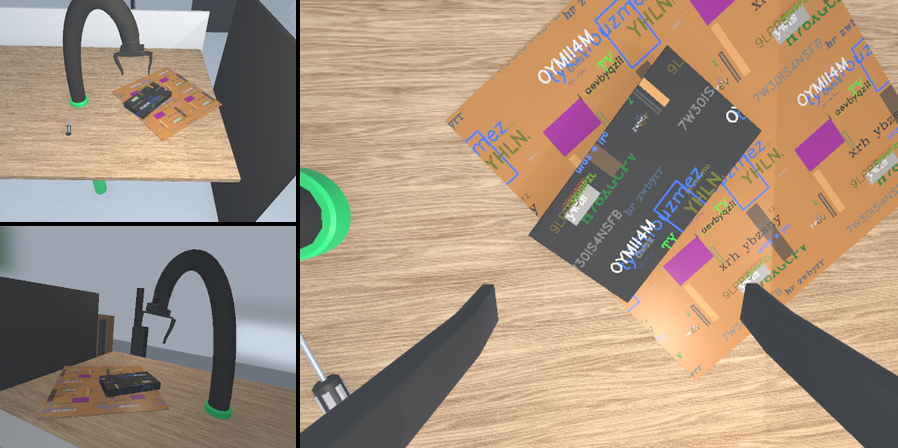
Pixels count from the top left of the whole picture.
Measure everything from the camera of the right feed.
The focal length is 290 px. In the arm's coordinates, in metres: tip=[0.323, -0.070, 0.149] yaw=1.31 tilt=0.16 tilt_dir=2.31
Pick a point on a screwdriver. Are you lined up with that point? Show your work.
Screwdriver: at (327, 385)
Going straight down, the gripper lands at: (591, 230)
Error right in the picture ≈ -0.275 m
Error up in the picture ≈ -0.161 m
Picture right, in the arm's axes = (cos(yaw), sin(yaw)) = (cos(1.31), sin(1.31)) = (0.258, 0.966)
Picture up, in the arm's axes = (-sin(yaw), cos(yaw)) = (-0.966, 0.258)
Move = error right × picture right + error up × picture up = -0.275 × (0.258, 0.966) + (-0.161) × (-0.966, 0.258) = (0.085, -0.307) m
New position = tip + move = (0.323, -0.070) + (0.085, -0.307) = (0.408, -0.377) m
Distance to move = √(0.085² + (-0.307)²) = 0.319 m
Lined up (within 0.02 m)? 0.319 ≥ 0.02, so no
